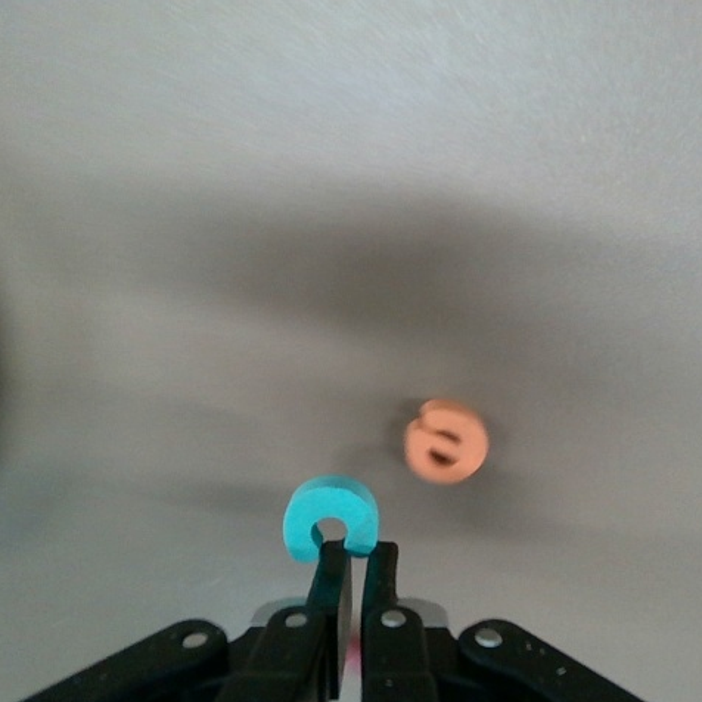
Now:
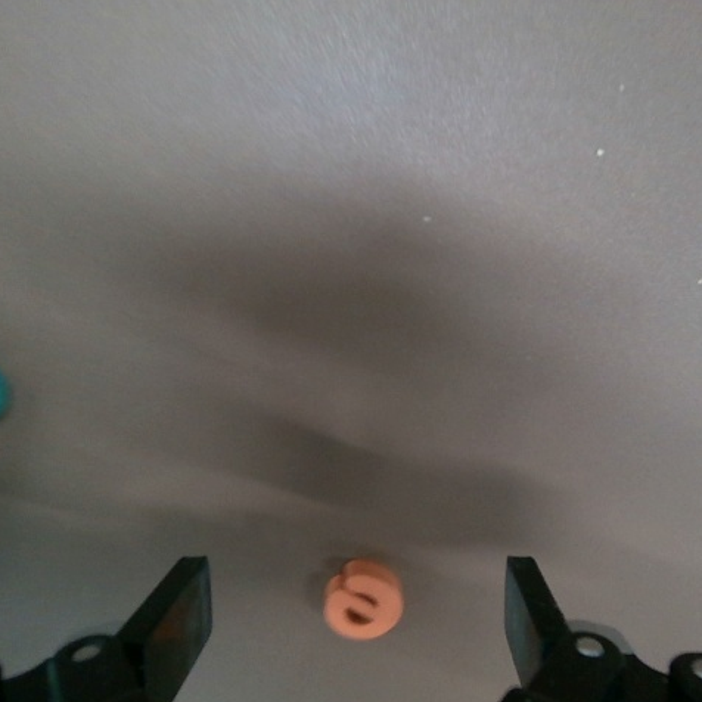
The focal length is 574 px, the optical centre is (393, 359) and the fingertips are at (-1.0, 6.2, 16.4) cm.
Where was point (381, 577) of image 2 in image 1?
[461, 411]
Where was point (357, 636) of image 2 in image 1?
[445, 478]
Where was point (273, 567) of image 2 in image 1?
[348, 417]
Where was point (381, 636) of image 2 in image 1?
[470, 480]
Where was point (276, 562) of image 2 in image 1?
[351, 412]
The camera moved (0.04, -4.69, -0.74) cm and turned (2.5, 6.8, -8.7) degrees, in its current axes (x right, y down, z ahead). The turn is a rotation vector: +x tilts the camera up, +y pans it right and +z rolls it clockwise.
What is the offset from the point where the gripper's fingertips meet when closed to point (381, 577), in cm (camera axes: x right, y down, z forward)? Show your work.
In image 1: (461, 411)
Lens distortion: small
With the camera's turn undone = (461, 411) rotated by (-2.5, -6.8, 8.7) degrees = (382, 440)
Disparity in y = 440 - 577 = -137 px
Pixels from centre = 440 - 359 = 81 px
Depth = (focal length · move down - pixels from centre · move ahead) / disparity = (574 · (-4.69) - 81 · (-0.74)) / (-137) = (-2692.06 - (-59.94)) / (-137) = -2632.12 / (-137) = 19.2 cm
Right of the camera = (x - centre x) · depth / focal length = (381 - 393) · 19.2 / 574 = -0.4 cm
Down from the camera = (y - centre y) · depth / focal length = (577 - 359) · 19.2 / 574 = 7.3 cm
Offset = (right, down, depth) - fingertips = (-0.4, 7.3, 19.2) - (-1.0, 6.2, 16.4) = (0.6, 1.1, 2.8) cm
Between the fingers? no
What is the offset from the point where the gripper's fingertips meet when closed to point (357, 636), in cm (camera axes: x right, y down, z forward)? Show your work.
In image 1: (445, 478)
Lens distortion: small
With the camera's turn undone = (445, 478) rotated by (-2.5, -6.8, 8.7) degrees = (357, 505)
Disparity in y = 505 - 636 = -131 px
Pixels from centre = 505 - 359 = 146 px
Depth = (focal length · move down - pixels from centre · move ahead) / disparity = (574 · (-4.69) - 146 · (-0.74)) / (-131) = (-2692.06 - (-108.04)) / (-131) = -2584.02 / (-131) = 19.7 cm
Right of the camera = (x - centre x) · depth / focal length = (357 - 393) · 19.7 / 574 = -1.2 cm
Down from the camera = (y - centre y) · depth / focal length = (636 - 359) · 19.7 / 574 = 9.5 cm
Offset = (right, down, depth) - fingertips = (-1.2, 9.5, 19.7) - (-1.0, 6.2, 16.4) = (-0.2, 3.3, 3.3) cm
Between the fingers? no
